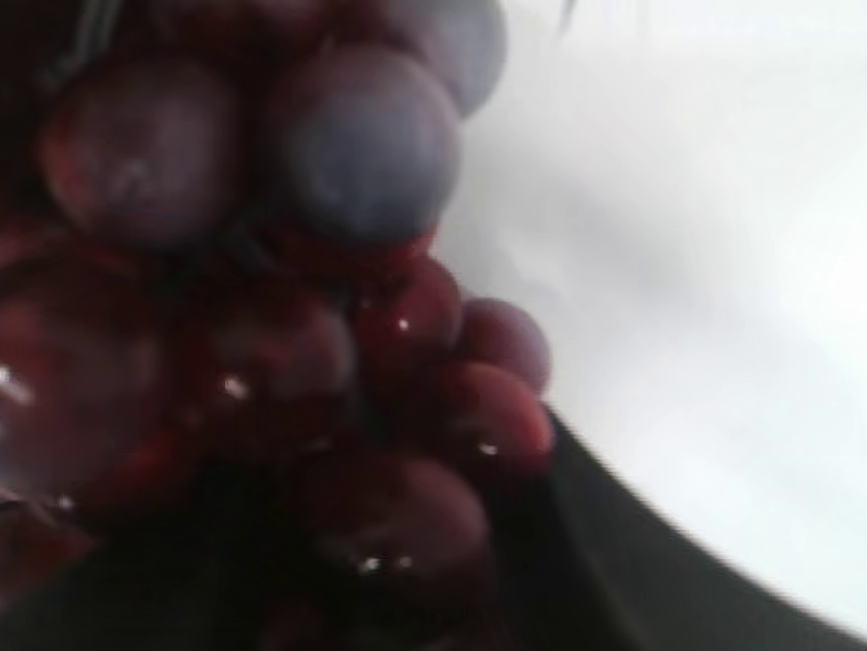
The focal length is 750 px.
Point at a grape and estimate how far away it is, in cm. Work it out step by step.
Position in the image: (362, 129)
Endpoints: (362, 48), (362, 244)
Apparent span = 244 - 48 = 196 px
Real span: about 2.2 cm
Depth = focal length * real span / apparent span = 750 * 2.2 / 196 = 8.4 cm
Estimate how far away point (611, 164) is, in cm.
11.5
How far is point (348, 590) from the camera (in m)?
0.083
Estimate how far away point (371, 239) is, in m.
0.084
